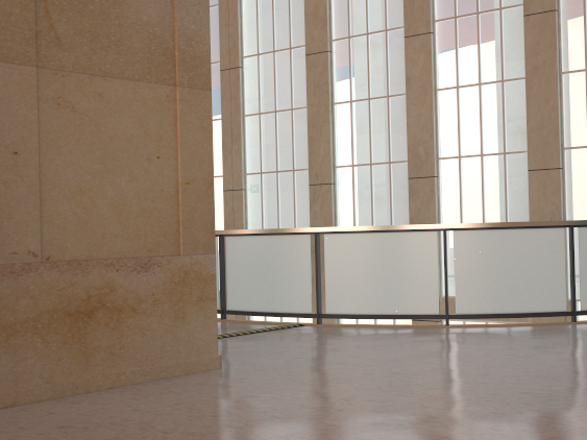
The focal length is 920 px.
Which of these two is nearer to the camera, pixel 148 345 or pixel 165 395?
pixel 165 395

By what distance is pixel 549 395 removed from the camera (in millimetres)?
9013

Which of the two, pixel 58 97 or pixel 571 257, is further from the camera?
pixel 571 257

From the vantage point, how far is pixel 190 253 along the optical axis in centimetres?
1153

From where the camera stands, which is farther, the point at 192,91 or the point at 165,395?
the point at 192,91

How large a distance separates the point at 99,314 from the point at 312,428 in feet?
11.5

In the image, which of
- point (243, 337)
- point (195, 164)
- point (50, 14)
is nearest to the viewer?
point (50, 14)

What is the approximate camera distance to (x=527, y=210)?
67.7ft

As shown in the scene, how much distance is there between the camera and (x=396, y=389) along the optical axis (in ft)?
32.0

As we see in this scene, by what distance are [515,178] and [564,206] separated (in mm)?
1402

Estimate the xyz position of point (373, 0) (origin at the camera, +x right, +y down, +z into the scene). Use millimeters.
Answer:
(2058, -5618, 23532)

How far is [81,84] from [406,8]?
13745 mm

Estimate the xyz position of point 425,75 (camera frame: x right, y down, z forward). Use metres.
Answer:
(3.22, -3.52, 22.29)

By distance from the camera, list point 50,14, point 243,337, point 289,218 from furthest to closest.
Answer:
point 289,218
point 243,337
point 50,14

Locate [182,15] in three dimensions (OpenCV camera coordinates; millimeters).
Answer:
(-1351, -2525, 11548)

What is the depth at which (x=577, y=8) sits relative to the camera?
19756mm

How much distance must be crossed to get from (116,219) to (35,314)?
1.45m

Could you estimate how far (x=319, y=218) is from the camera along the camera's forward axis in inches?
970

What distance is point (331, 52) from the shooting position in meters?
24.5

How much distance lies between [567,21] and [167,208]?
12.2 m

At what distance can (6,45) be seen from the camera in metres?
9.79

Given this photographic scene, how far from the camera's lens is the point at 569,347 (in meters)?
12.4

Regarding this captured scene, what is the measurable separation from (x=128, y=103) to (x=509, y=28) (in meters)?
12.5
